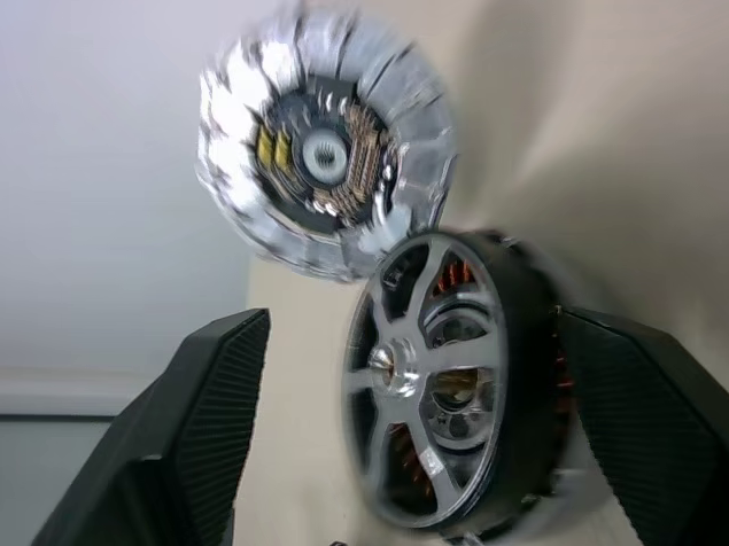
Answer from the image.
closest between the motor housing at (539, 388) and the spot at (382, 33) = motor housing at (539, 388)
